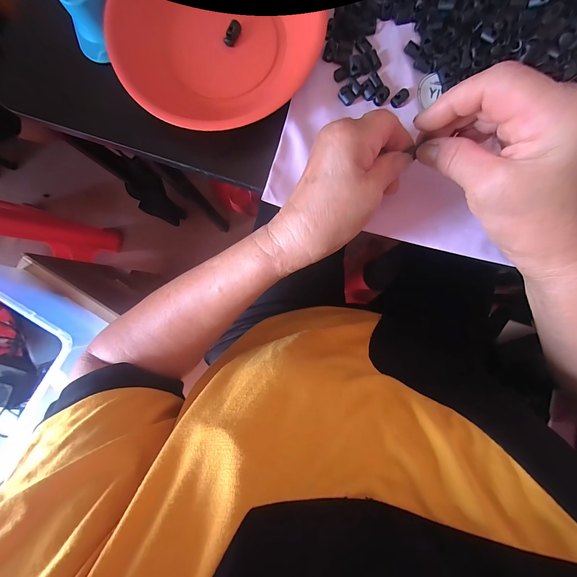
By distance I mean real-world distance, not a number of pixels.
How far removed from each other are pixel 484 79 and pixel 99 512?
30.5cm

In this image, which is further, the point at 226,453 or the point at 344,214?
the point at 344,214

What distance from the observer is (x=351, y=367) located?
211 mm

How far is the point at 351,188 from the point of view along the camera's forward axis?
6.55 inches

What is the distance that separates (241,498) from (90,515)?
7.6 cm

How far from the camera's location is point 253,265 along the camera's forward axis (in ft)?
0.638

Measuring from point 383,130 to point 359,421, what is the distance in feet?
0.625

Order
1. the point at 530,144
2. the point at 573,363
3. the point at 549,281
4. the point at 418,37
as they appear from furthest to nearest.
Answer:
the point at 418,37, the point at 573,363, the point at 549,281, the point at 530,144

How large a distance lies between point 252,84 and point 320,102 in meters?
0.070

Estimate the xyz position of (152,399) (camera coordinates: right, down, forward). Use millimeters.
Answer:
(-109, 89, 210)

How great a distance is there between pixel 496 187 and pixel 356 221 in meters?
0.080

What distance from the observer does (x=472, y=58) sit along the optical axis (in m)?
0.237

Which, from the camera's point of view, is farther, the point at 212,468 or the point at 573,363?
the point at 573,363

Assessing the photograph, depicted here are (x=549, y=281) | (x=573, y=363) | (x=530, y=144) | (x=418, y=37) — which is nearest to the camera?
(x=530, y=144)

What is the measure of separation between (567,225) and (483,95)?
89 millimetres

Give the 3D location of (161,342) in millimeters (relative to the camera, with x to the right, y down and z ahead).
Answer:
(-110, 47, 227)

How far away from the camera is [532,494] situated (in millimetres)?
140

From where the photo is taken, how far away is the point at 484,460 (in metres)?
0.153

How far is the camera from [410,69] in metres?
0.245

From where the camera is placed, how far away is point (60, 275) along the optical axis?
518mm

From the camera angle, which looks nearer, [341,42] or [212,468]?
[212,468]

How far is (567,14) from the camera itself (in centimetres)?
22.4

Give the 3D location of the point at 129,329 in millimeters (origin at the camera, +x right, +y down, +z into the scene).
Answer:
(-142, 37, 233)
